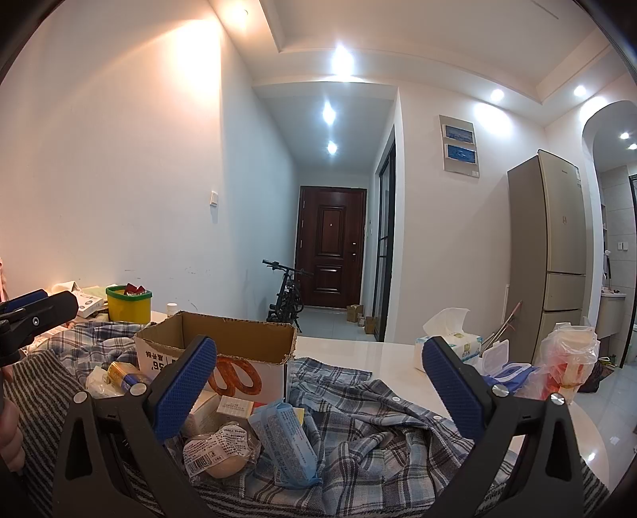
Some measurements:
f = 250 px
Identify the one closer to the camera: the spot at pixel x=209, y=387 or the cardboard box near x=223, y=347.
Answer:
the spot at pixel x=209, y=387
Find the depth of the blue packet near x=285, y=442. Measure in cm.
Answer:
roughly 15.7 centimeters
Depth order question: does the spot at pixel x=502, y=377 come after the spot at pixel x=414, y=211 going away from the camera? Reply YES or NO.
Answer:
NO
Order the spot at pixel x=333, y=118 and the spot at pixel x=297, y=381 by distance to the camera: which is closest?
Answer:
the spot at pixel x=297, y=381
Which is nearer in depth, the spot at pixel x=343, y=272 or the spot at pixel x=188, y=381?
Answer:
the spot at pixel x=188, y=381
